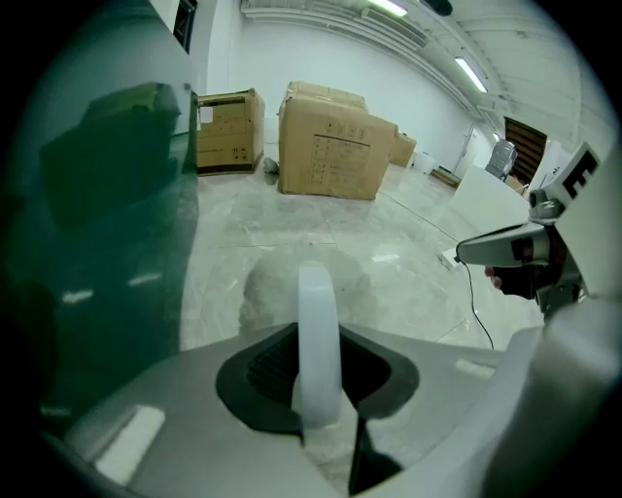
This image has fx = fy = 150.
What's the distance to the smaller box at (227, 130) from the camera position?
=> 25.8 inches
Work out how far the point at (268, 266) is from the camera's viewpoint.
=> 15.8 inches
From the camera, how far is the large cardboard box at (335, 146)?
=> 22.4 inches
